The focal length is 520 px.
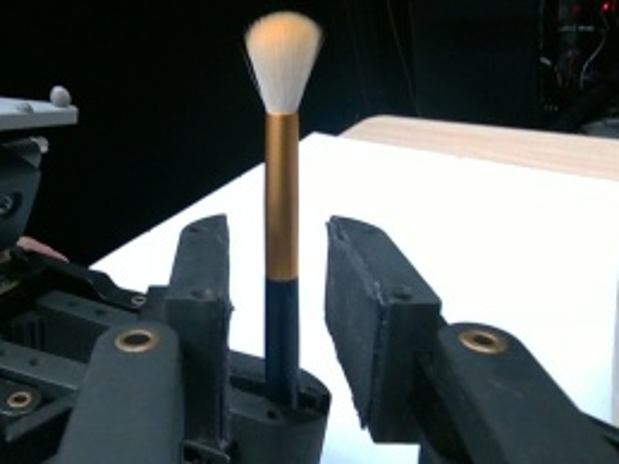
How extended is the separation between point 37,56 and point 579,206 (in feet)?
3.448

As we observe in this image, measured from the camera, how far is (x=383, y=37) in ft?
5.106

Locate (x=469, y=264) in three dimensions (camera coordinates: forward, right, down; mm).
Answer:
(378, 108, 22)

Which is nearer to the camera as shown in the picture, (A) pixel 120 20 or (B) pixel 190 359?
(B) pixel 190 359

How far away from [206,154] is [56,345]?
1.327 meters

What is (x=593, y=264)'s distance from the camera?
352 millimetres

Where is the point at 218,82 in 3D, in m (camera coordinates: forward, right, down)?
(1.424, -0.255, -0.417)

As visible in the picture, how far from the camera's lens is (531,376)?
0.068 meters

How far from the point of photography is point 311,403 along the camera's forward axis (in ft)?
0.416

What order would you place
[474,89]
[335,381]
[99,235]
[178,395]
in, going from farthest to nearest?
[474,89], [99,235], [335,381], [178,395]

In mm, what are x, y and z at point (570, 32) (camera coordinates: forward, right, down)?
(1889, 868, -677)

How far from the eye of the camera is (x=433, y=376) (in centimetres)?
7.5

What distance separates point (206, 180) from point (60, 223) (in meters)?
0.443

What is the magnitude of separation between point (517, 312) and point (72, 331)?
10.38 inches

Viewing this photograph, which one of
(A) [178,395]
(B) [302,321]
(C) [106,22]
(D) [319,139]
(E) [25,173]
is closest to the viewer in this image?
(A) [178,395]

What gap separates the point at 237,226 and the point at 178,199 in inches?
37.17

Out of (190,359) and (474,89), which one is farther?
(474,89)

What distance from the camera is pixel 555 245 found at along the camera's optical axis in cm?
37.4

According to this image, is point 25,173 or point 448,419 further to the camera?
point 25,173

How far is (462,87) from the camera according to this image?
5.475 ft

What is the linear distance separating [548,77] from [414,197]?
1.544m

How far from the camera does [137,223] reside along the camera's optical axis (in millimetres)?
1307

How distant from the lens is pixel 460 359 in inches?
2.78
